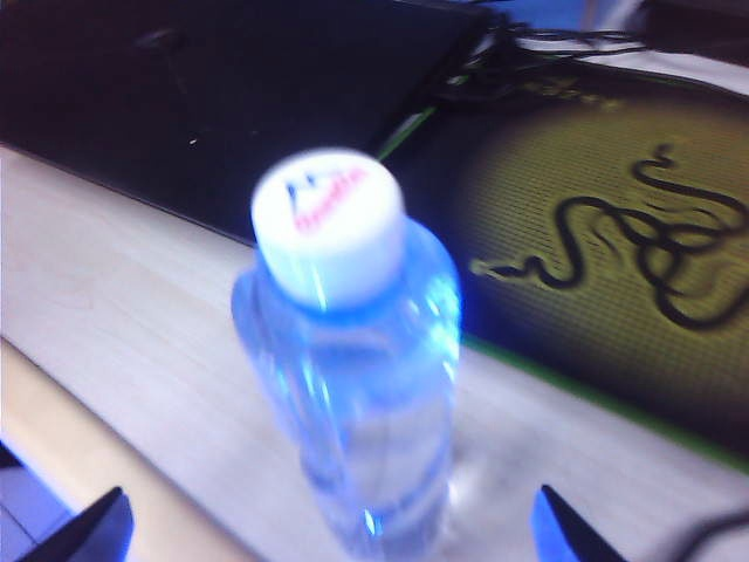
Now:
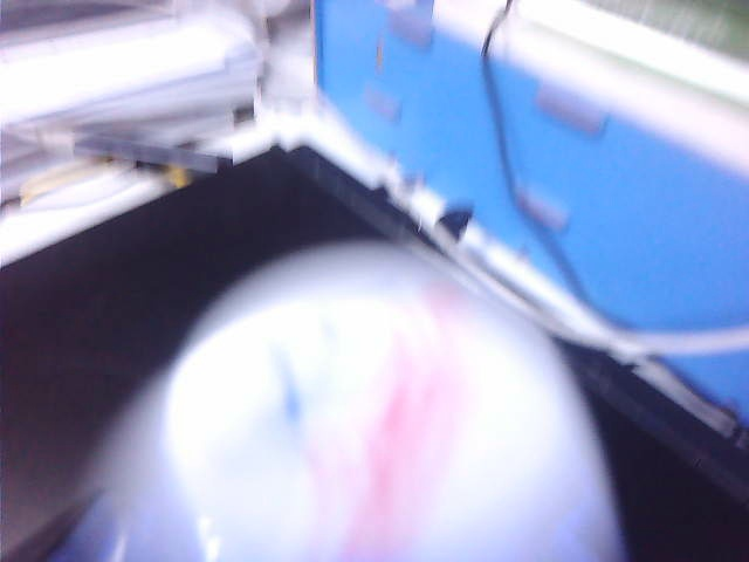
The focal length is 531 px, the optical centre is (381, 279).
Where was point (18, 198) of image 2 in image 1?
out of view
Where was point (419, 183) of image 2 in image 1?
out of view
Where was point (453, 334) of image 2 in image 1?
out of view
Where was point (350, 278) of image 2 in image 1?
out of view
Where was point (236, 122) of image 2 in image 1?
out of view
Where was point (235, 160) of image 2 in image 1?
out of view
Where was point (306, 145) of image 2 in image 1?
out of view
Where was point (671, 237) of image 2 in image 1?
out of view
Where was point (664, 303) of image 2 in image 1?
out of view
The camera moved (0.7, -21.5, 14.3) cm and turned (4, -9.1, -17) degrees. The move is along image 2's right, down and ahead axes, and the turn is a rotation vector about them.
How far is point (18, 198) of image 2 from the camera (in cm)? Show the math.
Match in image 1: out of view, so can't triangulate
Depth by eye: about 37.5 cm
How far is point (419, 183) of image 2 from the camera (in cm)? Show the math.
Match in image 1: out of view, so can't triangulate
Depth by eye: about 38.6 cm
